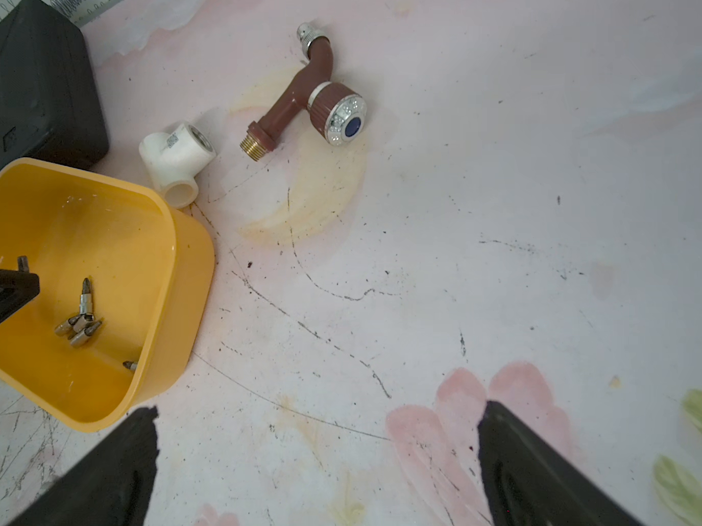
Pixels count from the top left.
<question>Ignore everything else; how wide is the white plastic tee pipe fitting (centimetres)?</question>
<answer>5.9</answer>
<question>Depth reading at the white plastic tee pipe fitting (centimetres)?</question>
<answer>29.0</answer>
